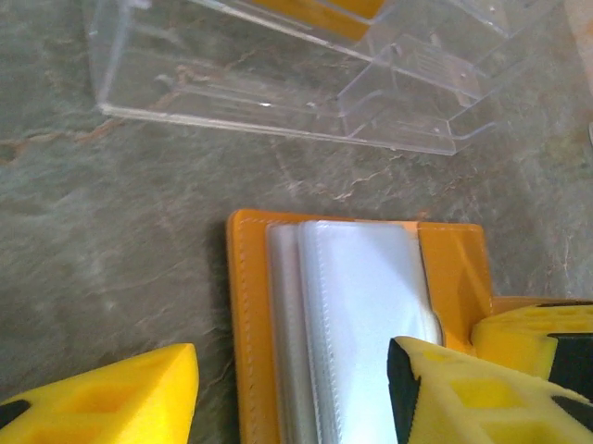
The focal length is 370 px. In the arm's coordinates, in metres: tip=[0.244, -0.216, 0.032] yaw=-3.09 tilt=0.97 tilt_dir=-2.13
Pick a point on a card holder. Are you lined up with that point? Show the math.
Card holder: pixel (361, 268)
Spot straight below the gripper: (259, 354)
Offset right in the picture ≈ 0.035 m
Offset up in the picture ≈ 0.027 m
Picture right, in the arm's axes = (cos(yaw), sin(yaw)) = (cos(-3.09), sin(-3.09)) = (-0.999, -0.052)
Picture up, in the arm's axes = (-sin(yaw), cos(yaw)) = (0.052, -0.999)
Move = offset right × picture right + offset up × picture up = 0.035 × (-0.999, -0.052) + 0.027 × (0.052, -0.999) = (-0.034, -0.029) m
New position = tip + move = (0.244, -0.216) + (-0.034, -0.029) = (0.210, -0.245) m
Length of the move = √((-0.034)² + (-0.029)²) = 0.045 m
Lined up (within 0.02 m)? 0.045 ≥ 0.02, so no
